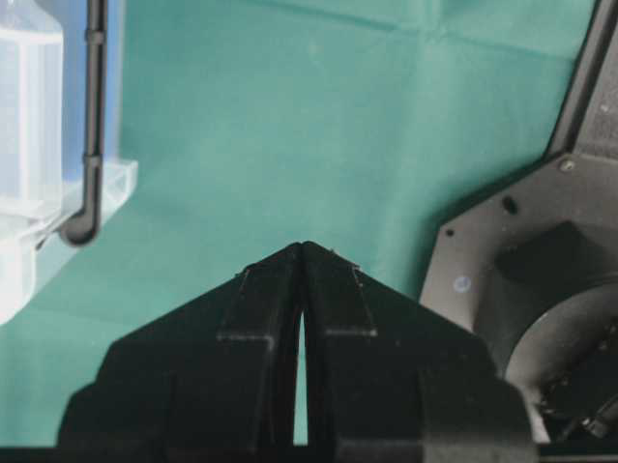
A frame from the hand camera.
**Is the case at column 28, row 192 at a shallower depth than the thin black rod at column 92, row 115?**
Yes

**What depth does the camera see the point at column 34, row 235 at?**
The camera is 272 millimeters from the point at column 34, row 235.

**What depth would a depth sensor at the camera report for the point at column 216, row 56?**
The point at column 216, row 56 sits about 392 millimeters away.

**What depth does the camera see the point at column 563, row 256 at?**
I'd estimate 385 millimeters.

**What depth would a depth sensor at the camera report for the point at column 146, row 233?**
The depth is 439 millimeters.

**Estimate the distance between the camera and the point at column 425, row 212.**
417 millimeters from the camera.

